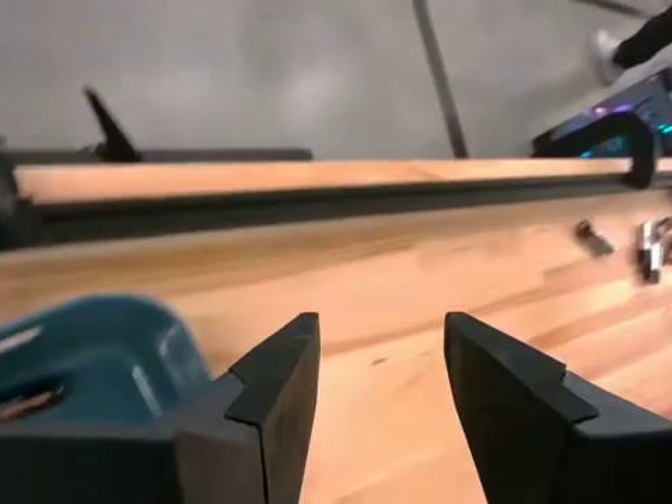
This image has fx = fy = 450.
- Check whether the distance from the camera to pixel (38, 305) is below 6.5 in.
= no
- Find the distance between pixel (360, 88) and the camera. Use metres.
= 1.526
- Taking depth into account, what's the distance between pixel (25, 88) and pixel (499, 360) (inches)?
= 50.9
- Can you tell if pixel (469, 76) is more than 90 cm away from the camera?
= yes
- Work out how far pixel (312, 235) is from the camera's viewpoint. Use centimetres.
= 32.4
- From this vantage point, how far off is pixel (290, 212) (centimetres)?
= 31.2
